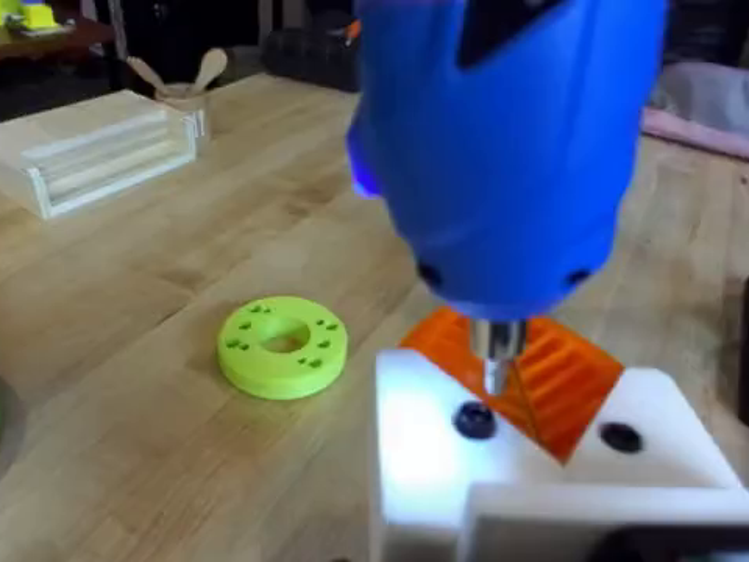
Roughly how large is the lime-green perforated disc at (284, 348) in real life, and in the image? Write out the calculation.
Real size ~ 8.8 cm
Opposite edges: (217, 348), (347, 348)
Size in pixels = 347 - 217 = 130 px
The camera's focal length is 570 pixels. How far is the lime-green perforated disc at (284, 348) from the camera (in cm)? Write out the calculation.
Depth = focal length * real size / size in pixels = 570 * 8.8 / 130 = 38.6 cm
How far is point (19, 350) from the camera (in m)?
0.40
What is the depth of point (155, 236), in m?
0.53
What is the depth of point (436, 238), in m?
0.10
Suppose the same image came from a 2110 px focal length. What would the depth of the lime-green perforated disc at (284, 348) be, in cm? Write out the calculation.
Depth = focal length * real size / size in pixels = 2110 * 8.8 / 130 = 142.8 cm
